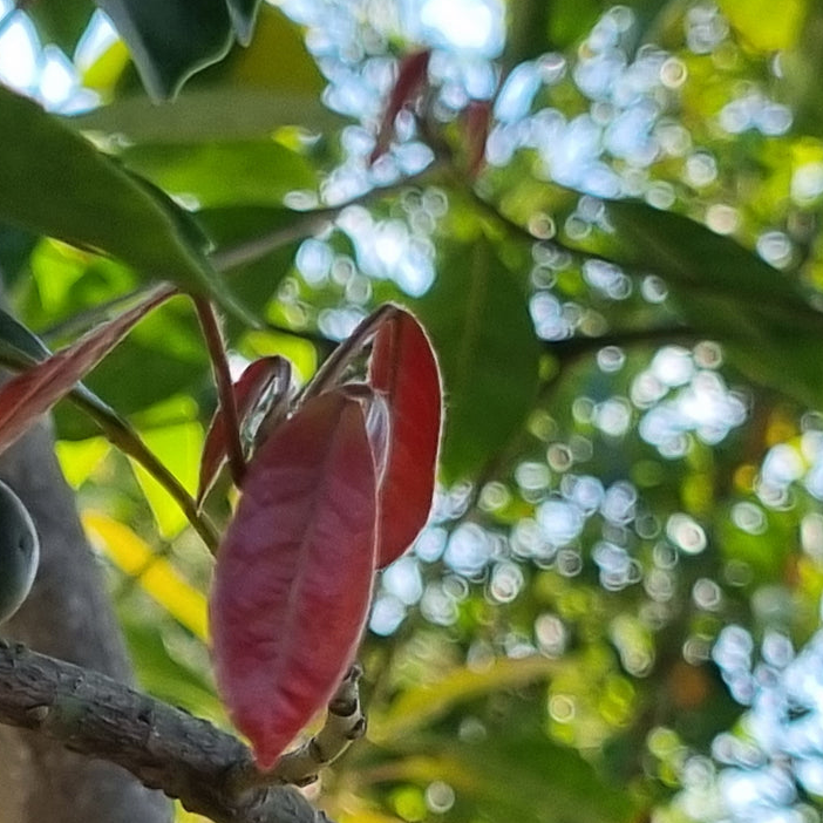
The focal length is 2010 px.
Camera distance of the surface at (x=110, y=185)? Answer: about 5.3 inches
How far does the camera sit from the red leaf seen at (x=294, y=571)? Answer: about 5.8 inches
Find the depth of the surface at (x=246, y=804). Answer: about 6.9 inches
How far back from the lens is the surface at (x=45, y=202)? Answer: about 5.4 inches
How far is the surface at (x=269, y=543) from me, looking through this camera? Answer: about 5.8 inches
